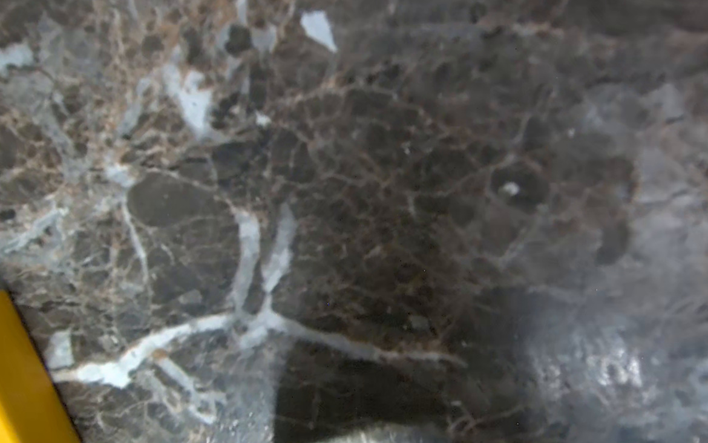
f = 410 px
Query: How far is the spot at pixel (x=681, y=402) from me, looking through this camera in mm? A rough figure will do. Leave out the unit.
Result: 80
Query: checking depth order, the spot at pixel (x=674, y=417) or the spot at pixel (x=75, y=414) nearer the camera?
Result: spot at pixel (x=674, y=417)
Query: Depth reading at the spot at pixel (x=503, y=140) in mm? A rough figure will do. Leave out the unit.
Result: 77
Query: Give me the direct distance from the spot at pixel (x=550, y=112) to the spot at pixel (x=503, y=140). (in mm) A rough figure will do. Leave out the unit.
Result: 9
